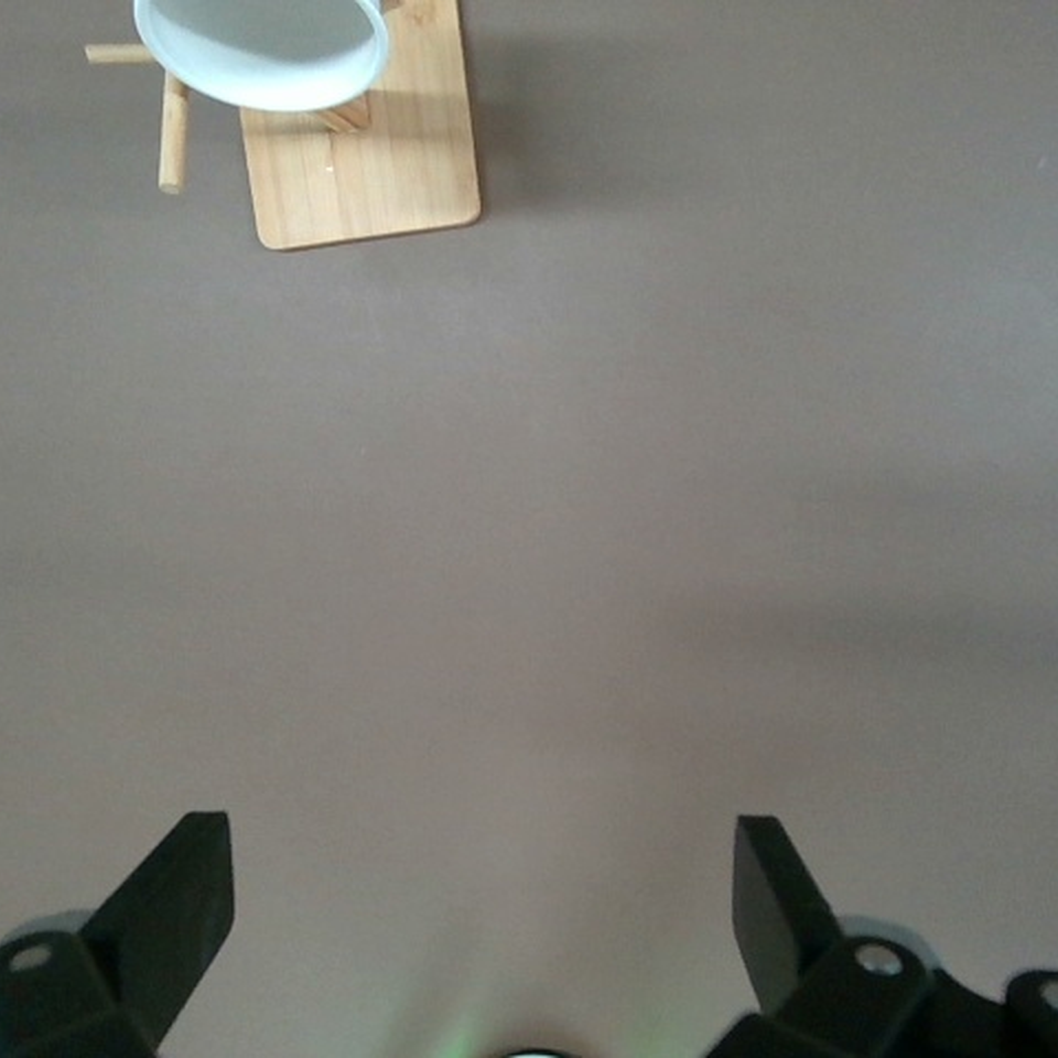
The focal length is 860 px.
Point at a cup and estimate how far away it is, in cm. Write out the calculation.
Pixel: (247, 54)
Opposite edges: (155, 56), (386, 56)
Apparent size = 386 - 155 = 231 px
Physical size: about 9.3 cm
Depth = focal length * physical size / apparent size = 860 * 9.3 / 231 = 34.6 cm
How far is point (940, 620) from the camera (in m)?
0.61
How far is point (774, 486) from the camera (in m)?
0.61
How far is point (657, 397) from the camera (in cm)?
60.7
